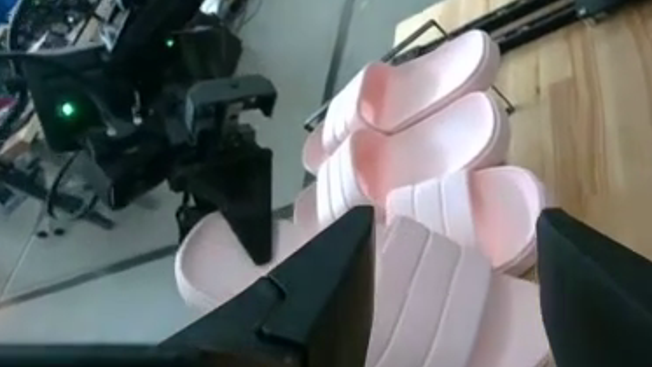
From the lens, the surface at <110, 297> is about 3.526 meters away.
Between the surface at <264, 9> and the surface at <156, 13>, the one more in the foreground is the surface at <156, 13>.
Between the surface at <581, 90> and the slides at <427, 196>, the one that lies farther from the camera is the surface at <581, 90>.
Measured in 3D, the distance from the surface at <581, 90> to the slides at <427, 196> is 0.320 meters.
The vector from the surface at <110, 297> to the surface at <156, 13> has a length of 3.391 meters.
